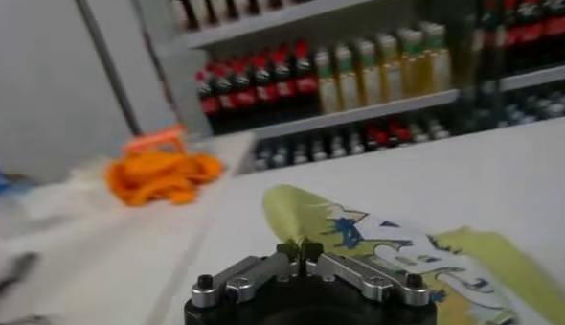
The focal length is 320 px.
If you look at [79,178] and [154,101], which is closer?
[79,178]

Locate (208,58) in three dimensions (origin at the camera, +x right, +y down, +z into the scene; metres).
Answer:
(-0.326, -0.452, 1.393)

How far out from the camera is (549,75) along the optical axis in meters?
0.966

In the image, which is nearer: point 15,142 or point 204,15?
point 204,15

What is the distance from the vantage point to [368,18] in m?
1.255

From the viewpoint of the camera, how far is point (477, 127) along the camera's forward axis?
96.5 centimetres

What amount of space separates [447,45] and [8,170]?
2499 mm

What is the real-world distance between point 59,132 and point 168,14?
1.261 meters

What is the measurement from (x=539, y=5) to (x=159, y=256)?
1208 millimetres

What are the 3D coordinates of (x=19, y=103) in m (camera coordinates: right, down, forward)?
(-1.513, -0.341, 1.798)

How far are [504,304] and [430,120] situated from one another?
3.483ft

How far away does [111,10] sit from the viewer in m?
1.597

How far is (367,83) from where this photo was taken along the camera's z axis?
3.461 feet

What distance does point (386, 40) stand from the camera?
102.2cm

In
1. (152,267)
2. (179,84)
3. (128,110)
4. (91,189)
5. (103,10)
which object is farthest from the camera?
(128,110)

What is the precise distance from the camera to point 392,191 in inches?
18.72

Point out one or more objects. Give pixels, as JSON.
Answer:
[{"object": "lime cloth", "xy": [308, 214]}]

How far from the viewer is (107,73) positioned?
171.3 cm
